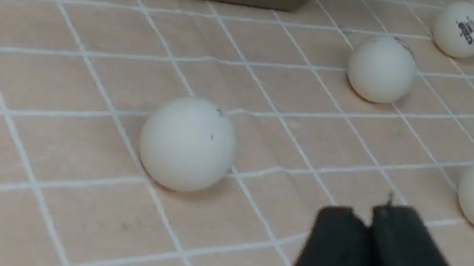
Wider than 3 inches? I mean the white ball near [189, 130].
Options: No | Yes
No
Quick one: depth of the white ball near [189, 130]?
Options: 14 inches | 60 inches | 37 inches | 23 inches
14 inches
